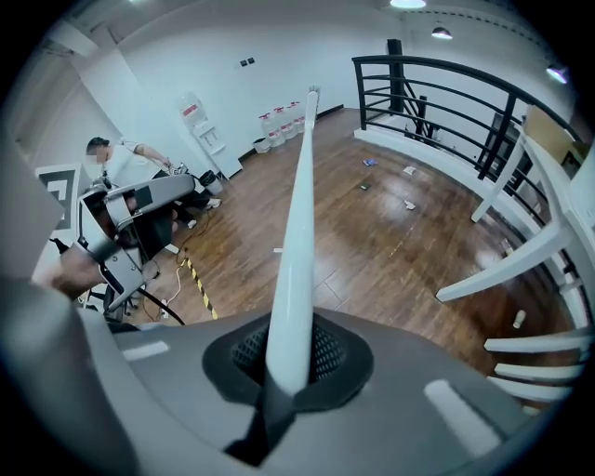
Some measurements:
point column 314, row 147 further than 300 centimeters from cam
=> Nope.
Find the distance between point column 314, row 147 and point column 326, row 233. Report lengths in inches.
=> 54.0 inches.
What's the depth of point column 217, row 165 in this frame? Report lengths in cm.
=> 174.4 centimeters.
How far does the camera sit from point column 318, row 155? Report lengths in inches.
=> 61.1 inches.
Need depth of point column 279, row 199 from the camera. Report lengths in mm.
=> 1325 millimeters.
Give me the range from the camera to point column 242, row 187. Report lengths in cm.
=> 168.4 centimeters.
